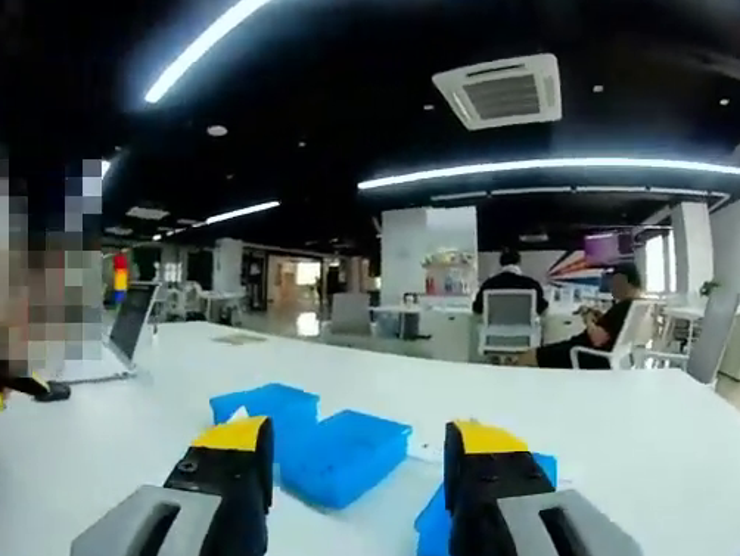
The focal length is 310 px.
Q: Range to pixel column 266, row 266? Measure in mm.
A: Roughly 5156 mm from the viewpoint.
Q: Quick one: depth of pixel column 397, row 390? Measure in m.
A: It's about 0.737 m away.
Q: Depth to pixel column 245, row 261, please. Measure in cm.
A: The depth is 518.7 cm.
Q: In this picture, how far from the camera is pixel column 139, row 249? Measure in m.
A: 4.763 m.
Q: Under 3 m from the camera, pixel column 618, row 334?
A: yep
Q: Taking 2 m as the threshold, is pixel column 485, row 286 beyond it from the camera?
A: yep
